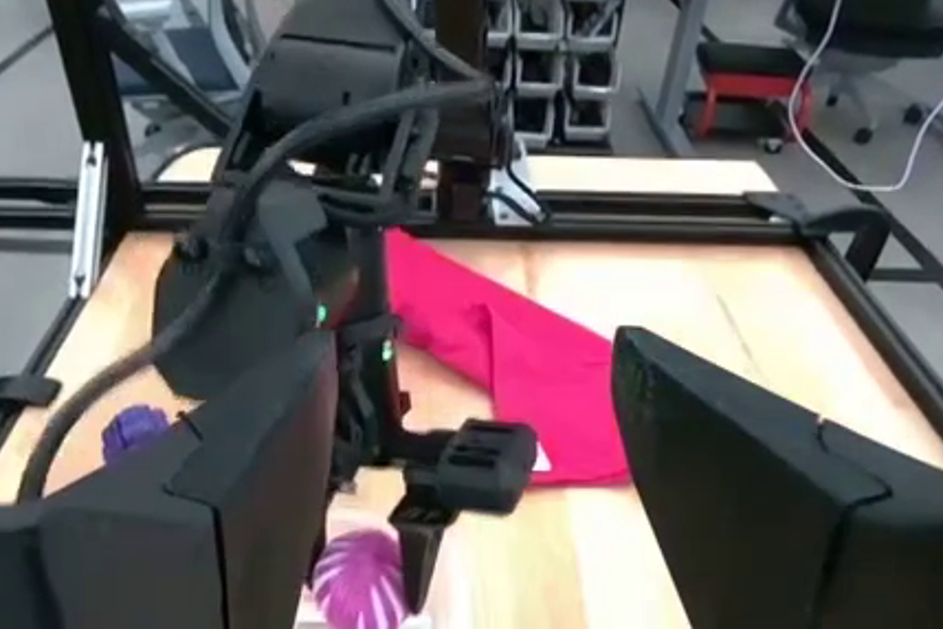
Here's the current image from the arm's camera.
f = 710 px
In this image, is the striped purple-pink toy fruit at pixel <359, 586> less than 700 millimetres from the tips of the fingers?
yes
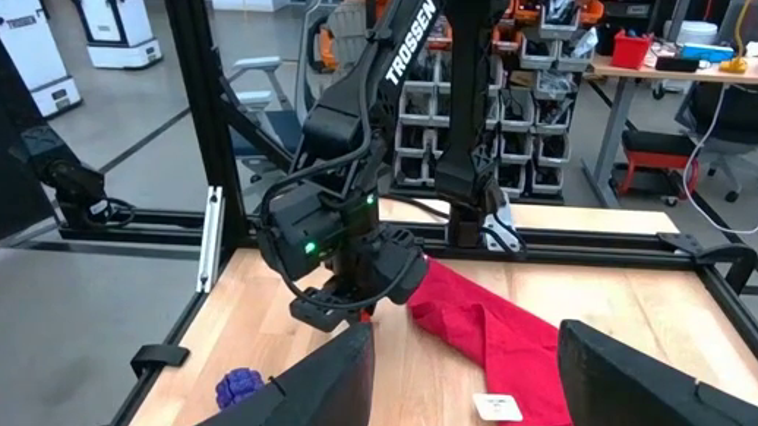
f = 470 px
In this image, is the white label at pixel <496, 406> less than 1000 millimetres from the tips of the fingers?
yes
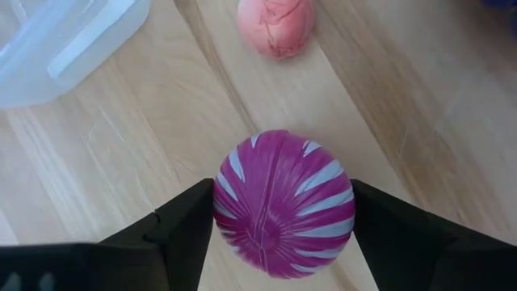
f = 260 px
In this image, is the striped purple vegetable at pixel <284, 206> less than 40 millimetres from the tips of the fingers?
yes
